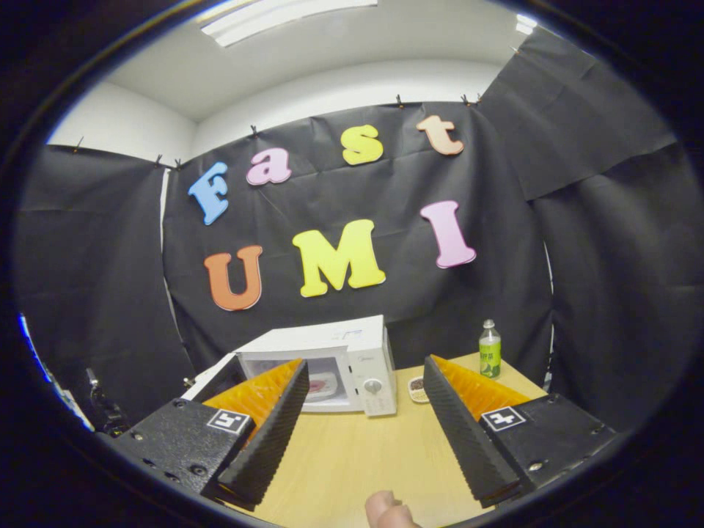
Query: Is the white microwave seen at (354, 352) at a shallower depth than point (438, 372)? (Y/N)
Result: N
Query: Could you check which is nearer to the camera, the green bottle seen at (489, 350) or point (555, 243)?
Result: green bottle seen at (489, 350)
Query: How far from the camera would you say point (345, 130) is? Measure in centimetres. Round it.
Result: 98
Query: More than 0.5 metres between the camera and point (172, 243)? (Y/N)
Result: Y
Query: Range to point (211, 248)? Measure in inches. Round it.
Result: 38
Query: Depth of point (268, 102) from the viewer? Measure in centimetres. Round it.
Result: 125
